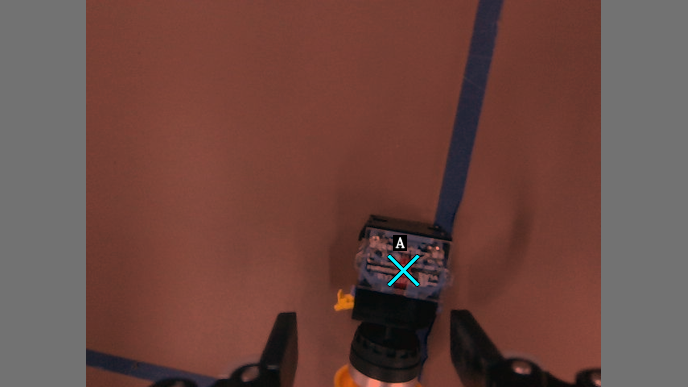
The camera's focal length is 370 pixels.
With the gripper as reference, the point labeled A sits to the right.
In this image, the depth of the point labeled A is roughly 14.6 centimetres.
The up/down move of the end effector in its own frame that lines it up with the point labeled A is 3.0 centimetres up.
